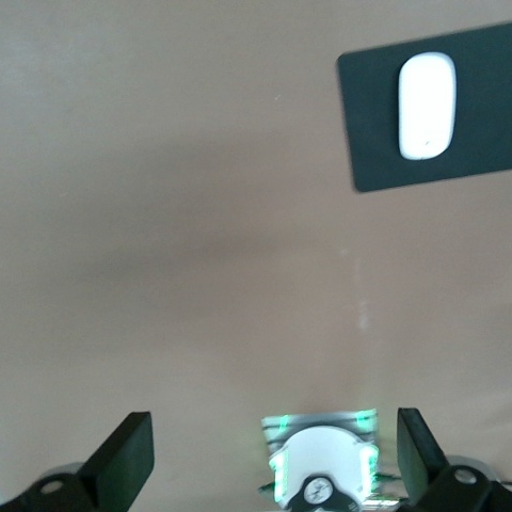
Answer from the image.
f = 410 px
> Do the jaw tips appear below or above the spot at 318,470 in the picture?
The jaw tips appear above the spot at 318,470 in the picture.
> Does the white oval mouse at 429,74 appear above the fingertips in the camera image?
Yes.
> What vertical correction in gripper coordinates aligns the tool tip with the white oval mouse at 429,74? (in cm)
Move the gripper 24.0 centimeters up.
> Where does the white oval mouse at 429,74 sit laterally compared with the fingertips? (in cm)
Close to 14.8 centimeters right.
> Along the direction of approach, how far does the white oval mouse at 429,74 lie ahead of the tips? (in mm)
307 millimeters ahead.
